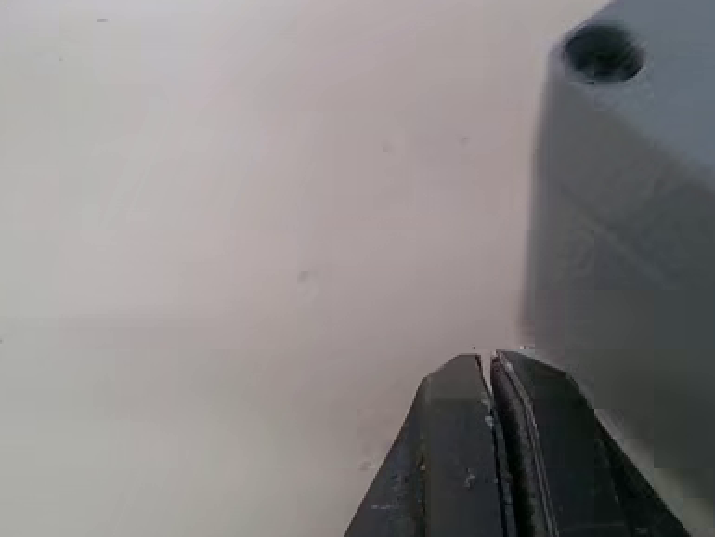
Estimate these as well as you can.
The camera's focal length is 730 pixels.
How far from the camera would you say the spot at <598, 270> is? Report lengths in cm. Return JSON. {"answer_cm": 7.6}
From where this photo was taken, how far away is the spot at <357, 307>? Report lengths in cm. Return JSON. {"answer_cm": 12.0}
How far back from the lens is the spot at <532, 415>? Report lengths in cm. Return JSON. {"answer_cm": 7.3}
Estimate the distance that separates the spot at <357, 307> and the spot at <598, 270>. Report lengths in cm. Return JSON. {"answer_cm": 5.2}
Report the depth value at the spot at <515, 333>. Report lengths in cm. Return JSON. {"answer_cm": 11.2}
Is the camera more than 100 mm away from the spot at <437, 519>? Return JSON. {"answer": false}
